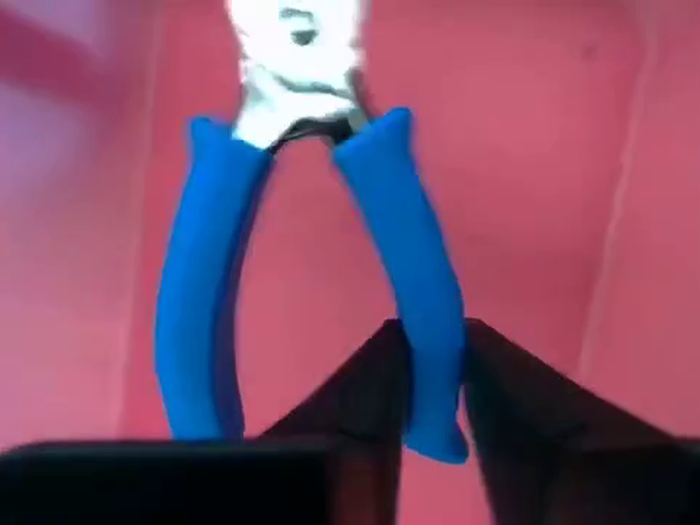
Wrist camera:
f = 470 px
**Question:** What's the depth of point (409, 455) in this frame? Measure in centimetres.
**Answer:** 17.2 centimetres.

**Question:** How far is point (395, 209) to point (409, 455)? Measure in centimetres.
**Answer:** 11.8 centimetres.

**Question:** At what distance from the camera does point (395, 209) appear? Measure in centimetres.
**Answer:** 8.6 centimetres.

**Question:** I want to know how far point (54, 69) is from the camera. Measure in centimetres.
**Answer:** 19.0 centimetres.

**Question:** How much further from the lens than point (540, 429) is point (161, 425)? Measure in centimetres.
**Answer:** 13.4 centimetres.

